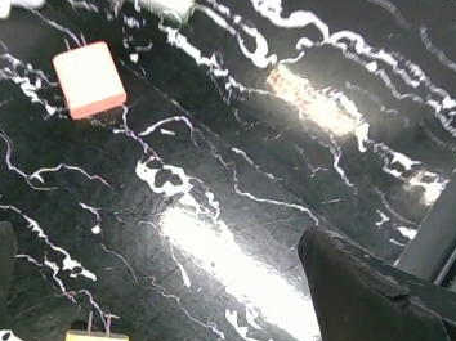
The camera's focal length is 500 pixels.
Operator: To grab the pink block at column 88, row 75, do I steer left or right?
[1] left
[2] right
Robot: 1
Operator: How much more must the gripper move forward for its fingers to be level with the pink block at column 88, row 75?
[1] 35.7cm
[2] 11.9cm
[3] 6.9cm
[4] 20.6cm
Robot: 4
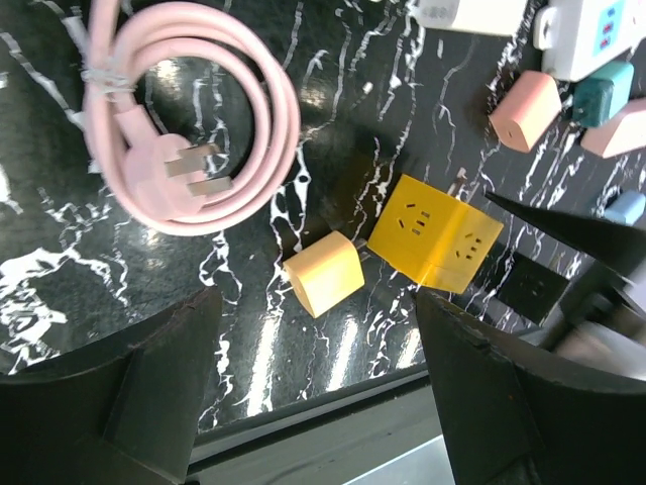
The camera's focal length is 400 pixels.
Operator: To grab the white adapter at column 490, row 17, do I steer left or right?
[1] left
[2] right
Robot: 2
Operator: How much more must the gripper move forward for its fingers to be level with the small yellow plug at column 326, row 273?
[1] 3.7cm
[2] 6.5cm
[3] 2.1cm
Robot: 2
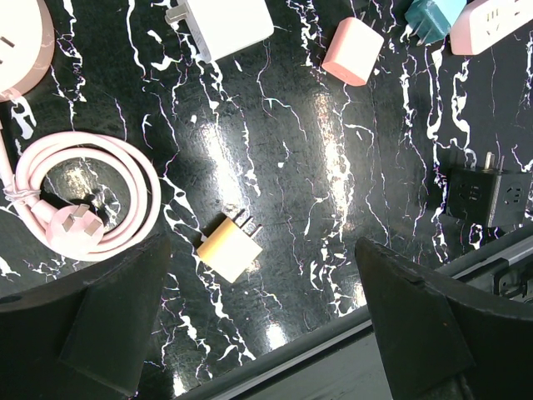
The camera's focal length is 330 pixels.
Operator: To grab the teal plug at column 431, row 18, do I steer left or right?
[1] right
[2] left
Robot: 1
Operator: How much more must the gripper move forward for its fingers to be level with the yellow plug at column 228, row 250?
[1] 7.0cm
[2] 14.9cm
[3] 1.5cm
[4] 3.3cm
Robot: 1
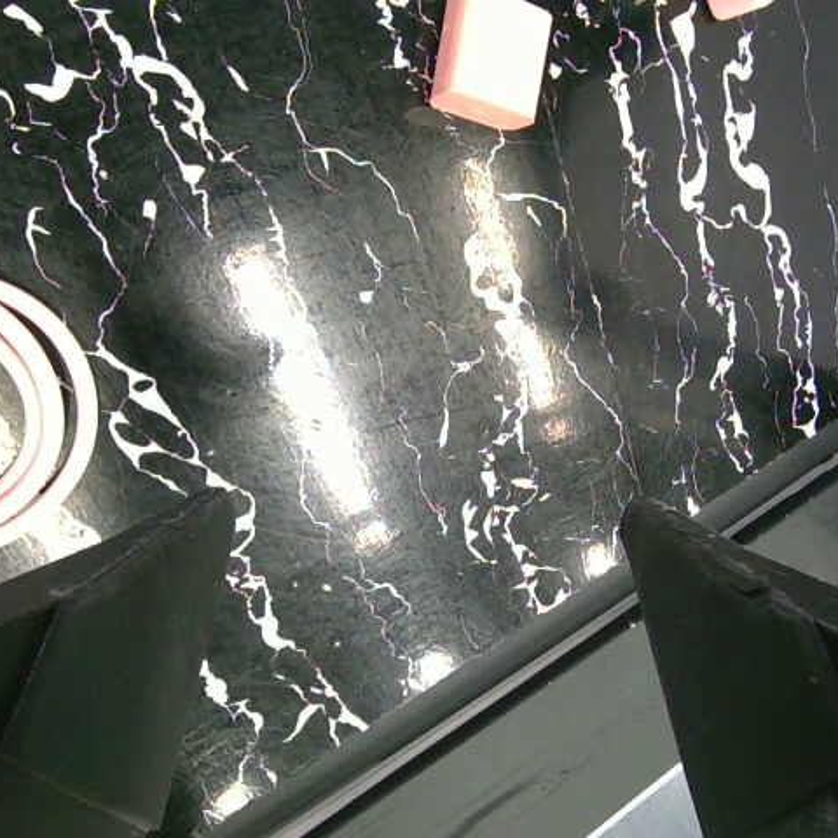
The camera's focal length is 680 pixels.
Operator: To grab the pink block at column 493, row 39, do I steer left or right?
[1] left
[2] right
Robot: 2
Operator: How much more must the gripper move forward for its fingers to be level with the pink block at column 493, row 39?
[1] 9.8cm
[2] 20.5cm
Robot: 2
